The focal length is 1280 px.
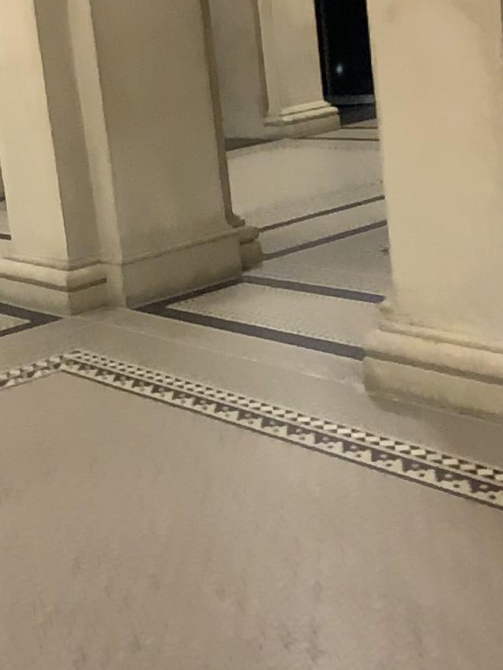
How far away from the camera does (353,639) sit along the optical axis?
2.80m

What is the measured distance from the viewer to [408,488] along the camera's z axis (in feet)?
11.6

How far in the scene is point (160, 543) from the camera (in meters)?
3.34

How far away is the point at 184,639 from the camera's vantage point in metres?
2.86

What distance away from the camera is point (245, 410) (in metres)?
4.28

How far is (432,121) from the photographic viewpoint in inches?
158

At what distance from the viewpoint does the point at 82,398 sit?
4566 mm

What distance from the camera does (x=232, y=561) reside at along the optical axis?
321 centimetres
